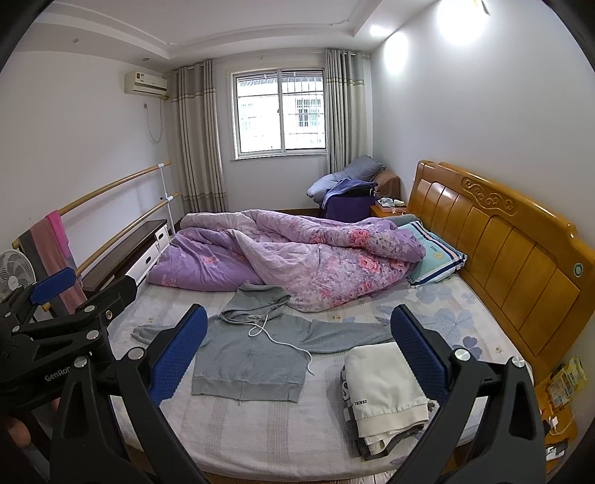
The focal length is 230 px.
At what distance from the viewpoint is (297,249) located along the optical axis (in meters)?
1.283

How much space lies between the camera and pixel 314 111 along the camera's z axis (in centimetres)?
308.5

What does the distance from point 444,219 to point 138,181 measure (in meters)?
3.311

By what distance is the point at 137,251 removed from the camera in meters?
1.954

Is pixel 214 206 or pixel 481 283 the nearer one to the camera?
pixel 481 283

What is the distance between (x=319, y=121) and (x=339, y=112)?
35.6 centimetres

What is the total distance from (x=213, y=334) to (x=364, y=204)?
2032 millimetres

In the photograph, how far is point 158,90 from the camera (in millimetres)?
2275

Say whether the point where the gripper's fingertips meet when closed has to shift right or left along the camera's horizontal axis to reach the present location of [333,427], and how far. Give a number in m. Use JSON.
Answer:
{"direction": "right", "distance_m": 0.117}

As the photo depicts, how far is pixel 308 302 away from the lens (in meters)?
1.050

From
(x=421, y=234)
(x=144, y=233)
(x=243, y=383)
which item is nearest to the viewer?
(x=243, y=383)

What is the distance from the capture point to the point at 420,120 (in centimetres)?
168.9

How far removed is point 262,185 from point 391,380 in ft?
10.824

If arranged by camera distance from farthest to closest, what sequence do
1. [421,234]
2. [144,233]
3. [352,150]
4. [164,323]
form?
[352,150]
[144,233]
[421,234]
[164,323]

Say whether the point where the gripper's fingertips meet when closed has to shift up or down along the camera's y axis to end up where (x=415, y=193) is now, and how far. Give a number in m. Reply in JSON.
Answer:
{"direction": "up", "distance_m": 0.472}

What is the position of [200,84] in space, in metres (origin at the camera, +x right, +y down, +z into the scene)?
(-1.430, -2.395, 2.634)

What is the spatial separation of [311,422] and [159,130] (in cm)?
381.1

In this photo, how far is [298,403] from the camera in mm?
625

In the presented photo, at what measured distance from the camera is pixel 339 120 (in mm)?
2976

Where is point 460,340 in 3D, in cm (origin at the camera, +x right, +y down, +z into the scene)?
(73.5, 43.3, 75.3)

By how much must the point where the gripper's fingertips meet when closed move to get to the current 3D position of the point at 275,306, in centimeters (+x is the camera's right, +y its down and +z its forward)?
(-9.5, 26.9, 93.3)

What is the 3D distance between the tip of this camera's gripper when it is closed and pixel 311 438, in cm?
67.2

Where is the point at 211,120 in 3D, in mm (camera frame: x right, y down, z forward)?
(-1268, -1849, 2933)

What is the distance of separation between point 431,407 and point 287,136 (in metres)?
3.568

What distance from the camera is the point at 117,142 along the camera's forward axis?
1.840 meters

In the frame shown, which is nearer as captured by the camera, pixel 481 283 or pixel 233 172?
pixel 481 283

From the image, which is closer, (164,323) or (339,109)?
(164,323)
